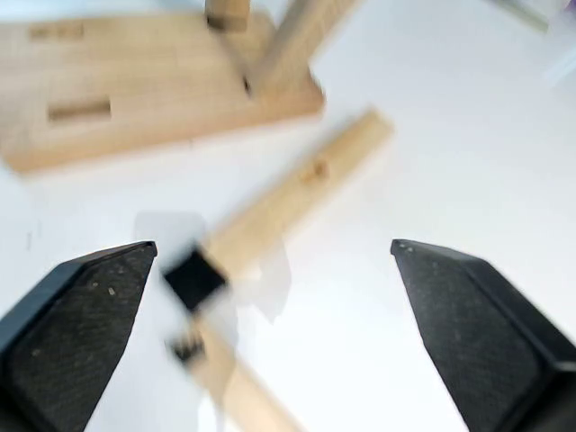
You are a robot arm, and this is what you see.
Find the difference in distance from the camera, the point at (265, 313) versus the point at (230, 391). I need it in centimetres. 3 cm
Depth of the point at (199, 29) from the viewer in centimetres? 22 cm
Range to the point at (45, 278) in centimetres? 6 cm
